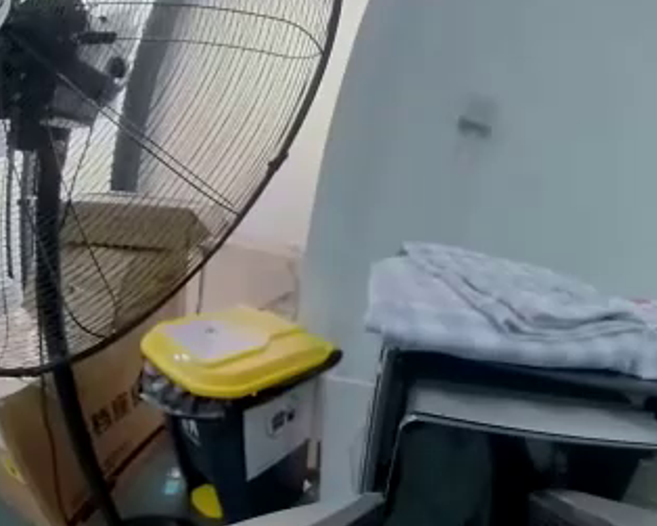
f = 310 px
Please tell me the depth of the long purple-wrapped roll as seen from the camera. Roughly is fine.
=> I can't spot any long purple-wrapped roll.
Now determine: the spot at pixel (383, 252) or the spot at pixel (204, 281), which is farther from the camera?
=> The spot at pixel (204, 281) is the more distant one.
The yellow-lidded bin vs the spot at pixel (421, 338): is the first one nearer the camera? (Y/N)
=> N.
Work out whether the spot at pixel (174, 277) or the spot at pixel (423, 168) is the more distant one.
=> The spot at pixel (174, 277).
